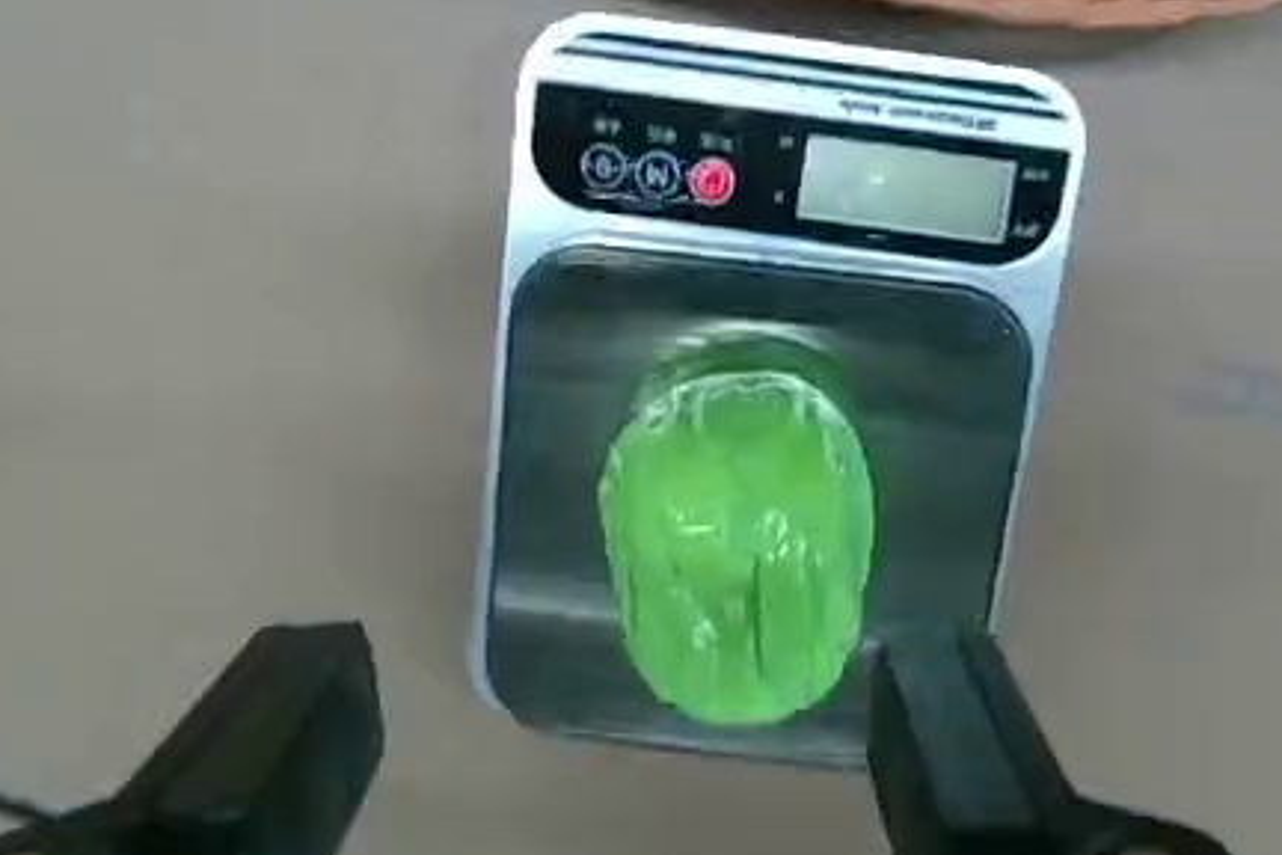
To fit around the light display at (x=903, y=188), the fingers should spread two centimetres.
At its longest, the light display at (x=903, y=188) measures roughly five centimetres.
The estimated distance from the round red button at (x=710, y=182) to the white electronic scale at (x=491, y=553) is twelve centimetres.
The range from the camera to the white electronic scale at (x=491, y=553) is thirty-two centimetres.
